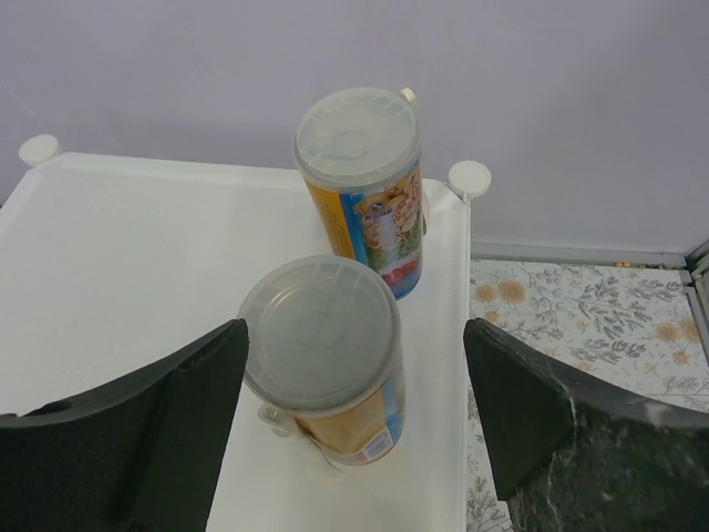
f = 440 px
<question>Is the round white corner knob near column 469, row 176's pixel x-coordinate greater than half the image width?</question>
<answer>Yes</answer>
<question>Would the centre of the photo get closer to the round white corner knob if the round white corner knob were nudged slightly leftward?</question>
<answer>Yes</answer>
